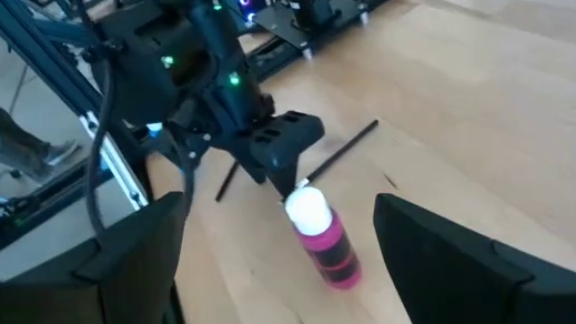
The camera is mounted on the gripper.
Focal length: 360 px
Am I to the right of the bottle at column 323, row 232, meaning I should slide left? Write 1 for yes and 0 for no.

0

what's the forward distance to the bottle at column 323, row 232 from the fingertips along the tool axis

The forward offset of the bottle at column 323, row 232 from the gripper's fingertips along the tool axis is 11 cm.

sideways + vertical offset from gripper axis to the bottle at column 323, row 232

The sideways and vertical offset from the gripper's axis to the bottle at column 323, row 232 is 4 cm to the right and 8 cm down.

